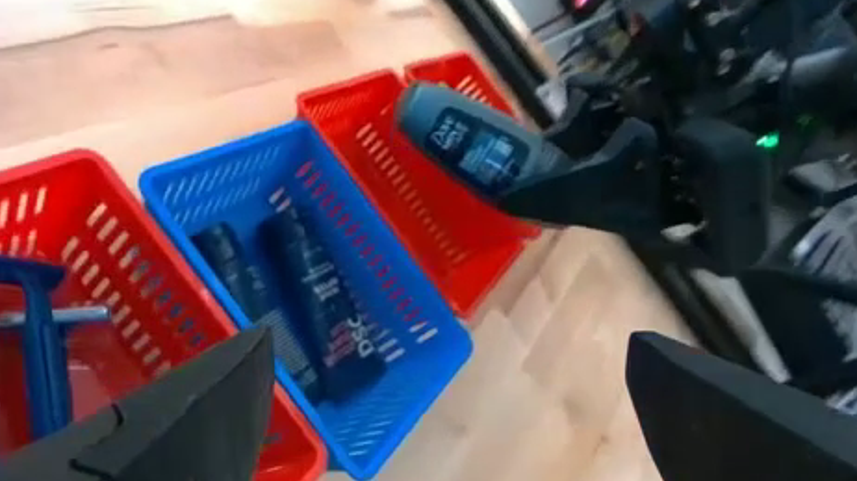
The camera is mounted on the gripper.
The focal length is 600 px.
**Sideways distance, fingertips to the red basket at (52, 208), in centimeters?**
I'd say 14.4 cm left.

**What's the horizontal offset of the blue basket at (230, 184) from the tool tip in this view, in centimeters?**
About 9.5 cm left, I think.

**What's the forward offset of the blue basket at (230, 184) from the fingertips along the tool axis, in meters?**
About 0.199 m along the axis.

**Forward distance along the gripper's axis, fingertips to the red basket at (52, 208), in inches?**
4.9 in ahead.

